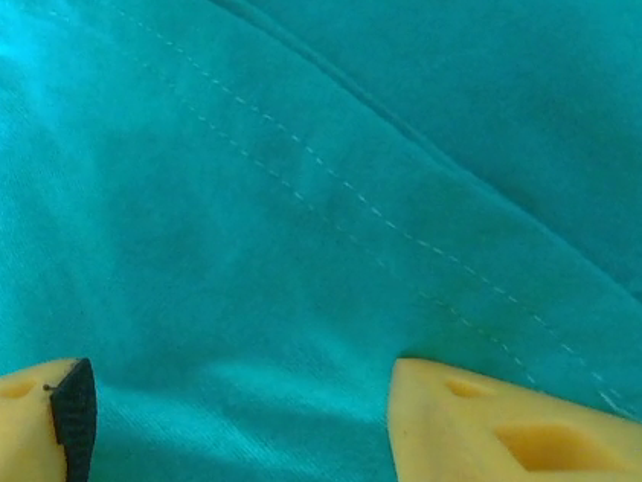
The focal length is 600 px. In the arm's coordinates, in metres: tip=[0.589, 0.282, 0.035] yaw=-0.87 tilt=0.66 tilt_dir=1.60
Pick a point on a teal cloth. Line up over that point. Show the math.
Teal cloth: pixel (243, 98)
Going straight down, the gripper lands at: (277, 363)
Offset right in the image ≈ -0.008 m
Offset up in the image ≈ 0.046 m
Image right, in the arm's axes = (cos(yaw), sin(yaw)) = (cos(-0.87), sin(-0.87)) = (0.645, -0.764)
Image up, in the arm's axes = (-sin(yaw), cos(yaw)) = (0.764, 0.645)
Move = offset right × image right + offset up × image up = -0.008 × (0.645, -0.764) + 0.046 × (0.764, 0.645) = (0.030, 0.036) m
New position = tip + move = (0.589, 0.282) + (0.030, 0.036) = (0.619, 0.318) m
Distance to move = √(0.030² + 0.036²) = 0.047 m
Lined up already (within 0.02 m)? 0.047 ≥ 0.02, so no
